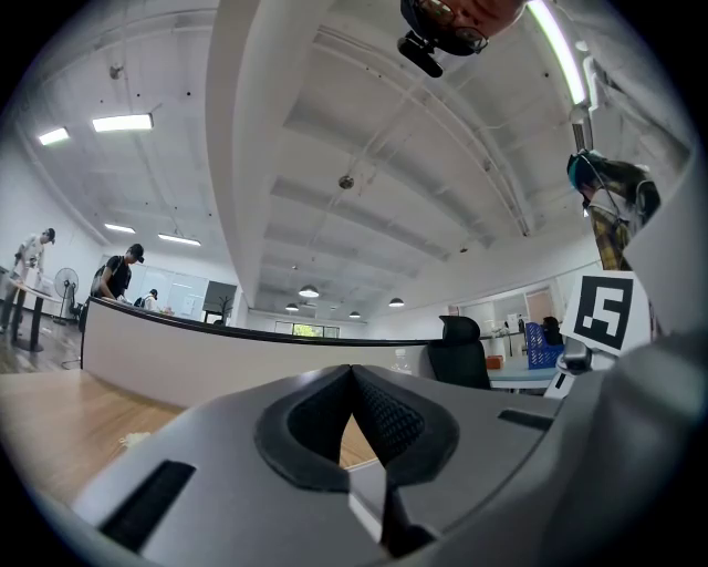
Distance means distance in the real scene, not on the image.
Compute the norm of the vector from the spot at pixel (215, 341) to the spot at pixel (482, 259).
About 5.8 meters
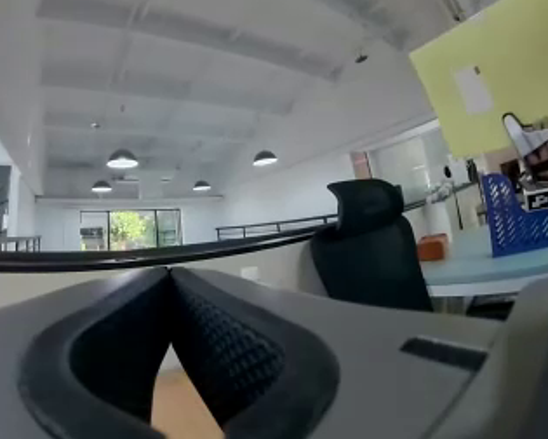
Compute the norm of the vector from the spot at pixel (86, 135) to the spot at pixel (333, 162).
About 5.2 meters
